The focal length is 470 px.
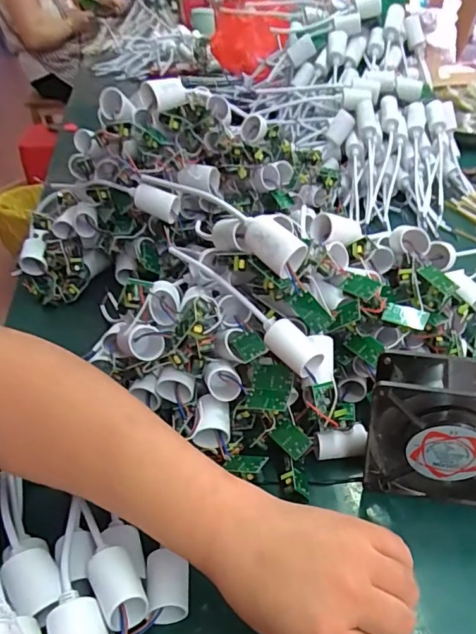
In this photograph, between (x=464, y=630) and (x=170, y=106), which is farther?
(x=170, y=106)

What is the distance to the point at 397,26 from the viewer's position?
0.883 m

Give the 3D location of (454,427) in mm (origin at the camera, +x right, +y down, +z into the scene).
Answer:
(147, 75, 292)

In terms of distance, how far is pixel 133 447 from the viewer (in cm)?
28.8

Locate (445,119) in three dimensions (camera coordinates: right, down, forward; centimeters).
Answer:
(35.9, -32.3, 84.2)

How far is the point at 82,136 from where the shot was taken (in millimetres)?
669

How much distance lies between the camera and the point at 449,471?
31.5 cm

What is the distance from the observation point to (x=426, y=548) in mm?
302

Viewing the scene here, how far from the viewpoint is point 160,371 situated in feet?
1.347

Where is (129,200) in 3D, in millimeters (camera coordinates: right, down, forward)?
(-116, -121, 623)

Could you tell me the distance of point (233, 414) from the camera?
403 millimetres

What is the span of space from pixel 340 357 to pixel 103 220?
0.382 m

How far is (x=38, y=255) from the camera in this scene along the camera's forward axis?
662 millimetres

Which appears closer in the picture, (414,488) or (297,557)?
(297,557)

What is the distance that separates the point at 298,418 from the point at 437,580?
0.173m

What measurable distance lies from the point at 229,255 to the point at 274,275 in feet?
0.164

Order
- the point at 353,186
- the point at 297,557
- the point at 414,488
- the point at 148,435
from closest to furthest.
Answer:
the point at 297,557 < the point at 148,435 < the point at 414,488 < the point at 353,186

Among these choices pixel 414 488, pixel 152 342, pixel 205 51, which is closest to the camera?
pixel 414 488

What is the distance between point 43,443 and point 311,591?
189 mm

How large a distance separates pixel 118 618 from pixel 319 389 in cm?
20.6

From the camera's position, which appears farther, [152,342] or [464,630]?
[152,342]

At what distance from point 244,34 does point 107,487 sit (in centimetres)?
130.8

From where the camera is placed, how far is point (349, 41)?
0.892 meters
